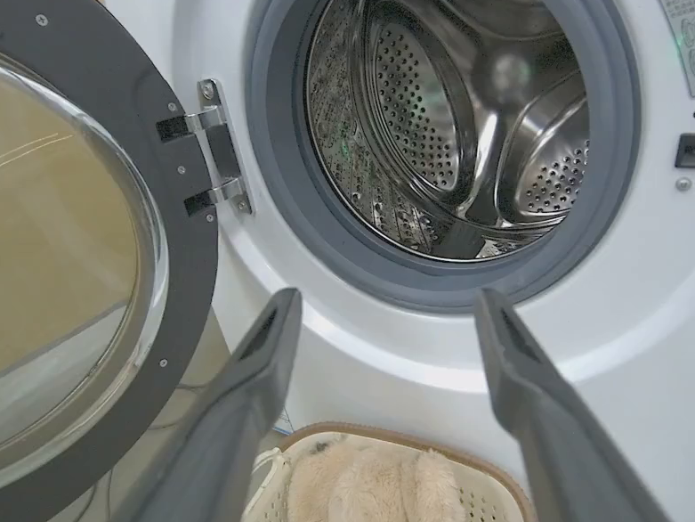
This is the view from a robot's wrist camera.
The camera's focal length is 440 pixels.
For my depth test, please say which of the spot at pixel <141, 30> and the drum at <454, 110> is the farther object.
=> the drum at <454, 110>
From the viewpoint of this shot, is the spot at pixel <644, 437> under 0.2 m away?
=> no
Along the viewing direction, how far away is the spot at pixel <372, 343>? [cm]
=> around 49.0 cm
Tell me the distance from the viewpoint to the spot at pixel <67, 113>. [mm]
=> around 351 mm
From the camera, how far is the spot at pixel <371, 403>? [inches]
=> around 20.4 in
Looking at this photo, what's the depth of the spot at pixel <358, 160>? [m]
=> around 0.728 m
